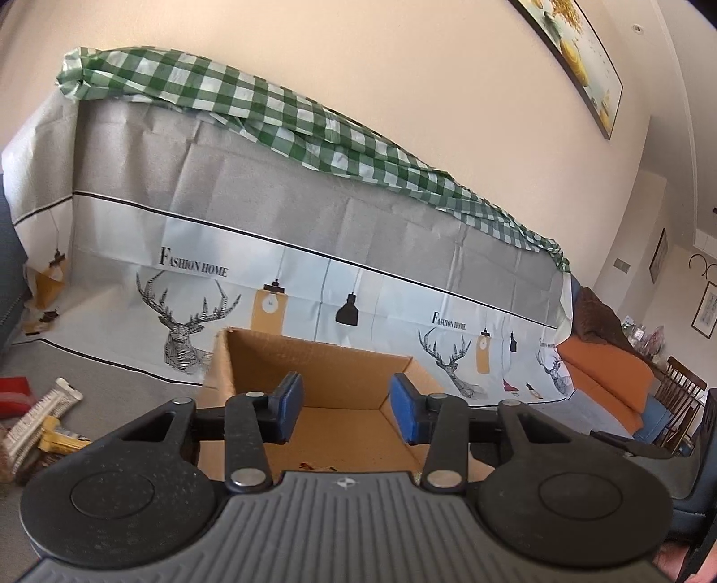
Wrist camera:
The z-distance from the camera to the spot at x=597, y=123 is 110.7cm.
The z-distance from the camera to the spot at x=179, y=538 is 4.0cm.
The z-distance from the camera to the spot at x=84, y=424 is 24.8cm.
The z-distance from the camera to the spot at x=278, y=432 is 9.7cm.
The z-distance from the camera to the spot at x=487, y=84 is 80.5cm.
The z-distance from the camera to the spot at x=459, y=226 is 79.4cm.
